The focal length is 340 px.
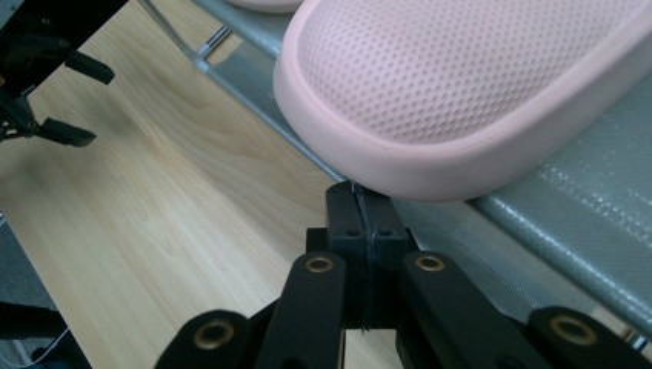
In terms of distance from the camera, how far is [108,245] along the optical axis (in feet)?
1.149

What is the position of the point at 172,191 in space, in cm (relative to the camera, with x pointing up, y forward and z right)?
(-0.8, 35.2, -16.1)

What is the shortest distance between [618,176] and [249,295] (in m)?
0.278

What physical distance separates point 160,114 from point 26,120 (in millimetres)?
119

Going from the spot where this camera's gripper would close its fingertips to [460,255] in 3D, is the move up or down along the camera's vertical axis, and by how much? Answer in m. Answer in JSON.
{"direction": "down", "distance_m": 0.052}

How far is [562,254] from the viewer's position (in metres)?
0.095

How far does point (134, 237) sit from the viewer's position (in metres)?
0.346

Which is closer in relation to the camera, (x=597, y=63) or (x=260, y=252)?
(x=597, y=63)

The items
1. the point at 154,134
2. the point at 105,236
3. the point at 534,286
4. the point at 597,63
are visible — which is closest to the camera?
the point at 597,63

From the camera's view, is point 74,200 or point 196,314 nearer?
point 196,314

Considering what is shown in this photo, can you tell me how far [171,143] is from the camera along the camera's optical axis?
0.370 metres

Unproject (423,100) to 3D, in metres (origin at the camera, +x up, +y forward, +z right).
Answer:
(0.019, 0.075, 0.022)

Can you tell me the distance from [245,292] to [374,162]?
262 mm

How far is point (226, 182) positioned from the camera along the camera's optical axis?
1.123ft

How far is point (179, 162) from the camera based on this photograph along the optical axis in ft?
1.186

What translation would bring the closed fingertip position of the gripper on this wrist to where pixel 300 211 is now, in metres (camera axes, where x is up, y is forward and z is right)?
(-0.019, 0.204, -0.032)

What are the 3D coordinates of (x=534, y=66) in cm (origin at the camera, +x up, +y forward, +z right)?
(2.5, 7.2, 4.5)

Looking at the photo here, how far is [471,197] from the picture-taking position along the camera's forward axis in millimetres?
81

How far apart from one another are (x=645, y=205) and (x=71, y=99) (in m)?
0.542

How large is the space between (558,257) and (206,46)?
1.317ft

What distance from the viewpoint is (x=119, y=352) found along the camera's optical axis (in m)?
0.314

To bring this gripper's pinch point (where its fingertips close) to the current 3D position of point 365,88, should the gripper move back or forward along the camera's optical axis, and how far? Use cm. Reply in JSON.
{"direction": "back", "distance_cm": 3.3}

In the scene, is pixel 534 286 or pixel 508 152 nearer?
pixel 508 152

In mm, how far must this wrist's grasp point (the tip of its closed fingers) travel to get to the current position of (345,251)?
34

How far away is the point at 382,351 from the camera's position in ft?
0.879

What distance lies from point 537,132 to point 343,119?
0.042m

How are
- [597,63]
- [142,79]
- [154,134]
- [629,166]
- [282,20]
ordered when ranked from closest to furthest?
[597,63] → [629,166] → [282,20] → [154,134] → [142,79]
